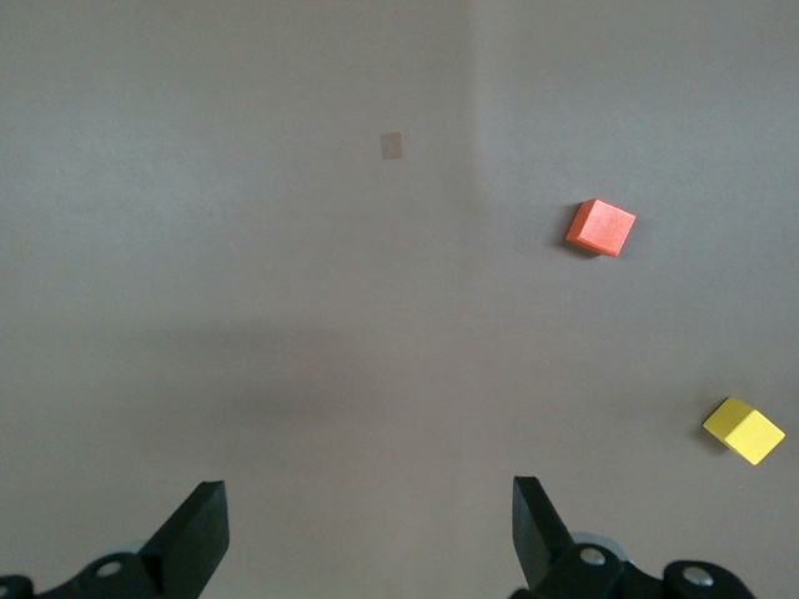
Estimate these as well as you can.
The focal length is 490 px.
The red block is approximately 56 mm in width.
